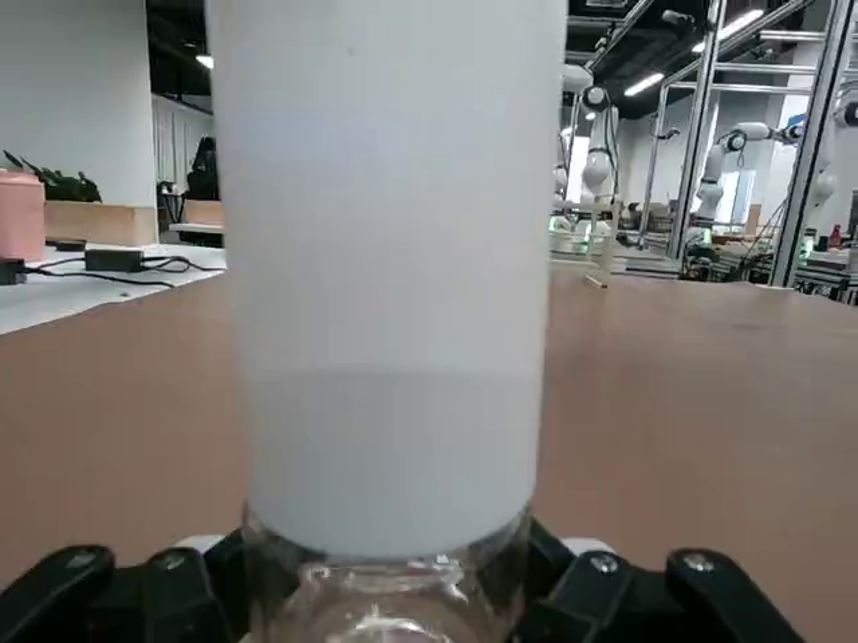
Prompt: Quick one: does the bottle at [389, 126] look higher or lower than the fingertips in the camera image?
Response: Higher.

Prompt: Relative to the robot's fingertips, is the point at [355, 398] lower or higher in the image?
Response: Higher.

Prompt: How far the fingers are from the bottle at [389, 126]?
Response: ~11.4 centimeters.

